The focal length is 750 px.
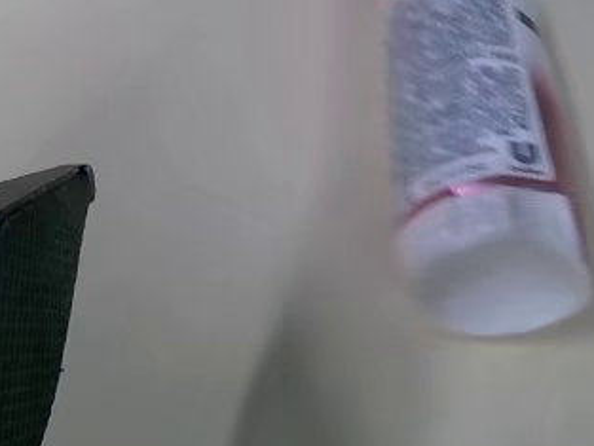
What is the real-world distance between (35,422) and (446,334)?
0.097 metres

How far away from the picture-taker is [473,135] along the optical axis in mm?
156

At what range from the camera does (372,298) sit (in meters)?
0.161

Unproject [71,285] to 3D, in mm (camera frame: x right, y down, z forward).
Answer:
(-28, 8, 92)

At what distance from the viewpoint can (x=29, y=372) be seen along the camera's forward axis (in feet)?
0.255

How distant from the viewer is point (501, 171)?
0.149m

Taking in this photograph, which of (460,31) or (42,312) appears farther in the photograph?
(460,31)

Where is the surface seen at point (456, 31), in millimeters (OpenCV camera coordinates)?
(38, -46, 176)

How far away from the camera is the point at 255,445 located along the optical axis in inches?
5.45

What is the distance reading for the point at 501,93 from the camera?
162 millimetres

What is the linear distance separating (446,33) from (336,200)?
0.156 ft

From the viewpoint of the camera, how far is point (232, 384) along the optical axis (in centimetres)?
14.6

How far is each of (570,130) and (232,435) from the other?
0.120m

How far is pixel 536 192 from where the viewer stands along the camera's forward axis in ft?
0.481

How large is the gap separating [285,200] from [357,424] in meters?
0.056

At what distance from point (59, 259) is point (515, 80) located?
11.4 centimetres

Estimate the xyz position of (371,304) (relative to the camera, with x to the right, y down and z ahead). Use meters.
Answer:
(0.015, 0.017, 0.161)

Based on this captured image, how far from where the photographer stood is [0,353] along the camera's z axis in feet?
0.233

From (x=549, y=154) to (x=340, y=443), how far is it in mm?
72

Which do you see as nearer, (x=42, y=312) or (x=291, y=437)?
(x=42, y=312)
